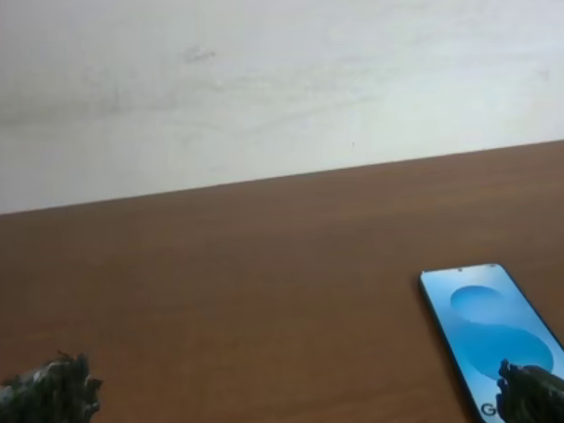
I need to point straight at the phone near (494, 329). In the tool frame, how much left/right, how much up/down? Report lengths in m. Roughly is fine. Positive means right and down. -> (+0.14, +0.14)
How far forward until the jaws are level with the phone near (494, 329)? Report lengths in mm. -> 193
